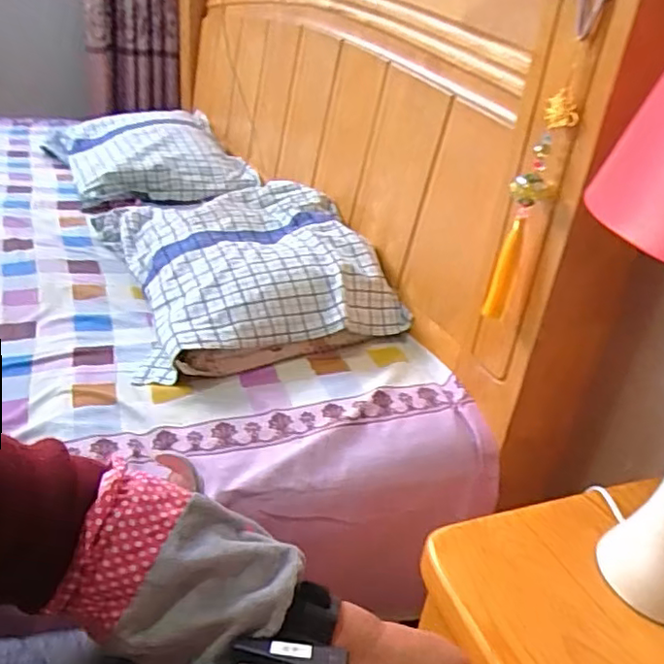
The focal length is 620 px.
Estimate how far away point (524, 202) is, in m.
0.663
